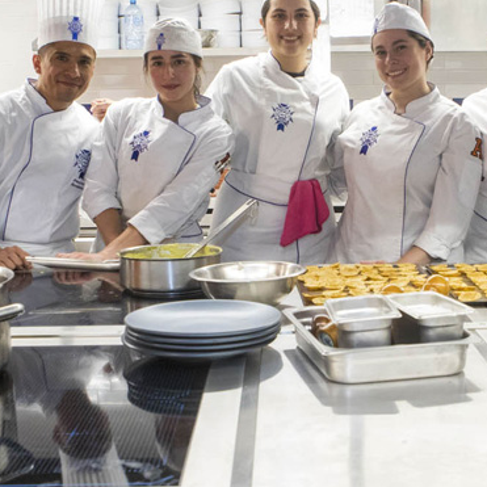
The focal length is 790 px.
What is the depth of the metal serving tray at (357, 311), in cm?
127.7
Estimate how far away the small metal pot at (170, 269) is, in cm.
171.5
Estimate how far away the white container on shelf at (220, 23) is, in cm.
455.5
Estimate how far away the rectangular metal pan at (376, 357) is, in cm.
119.4
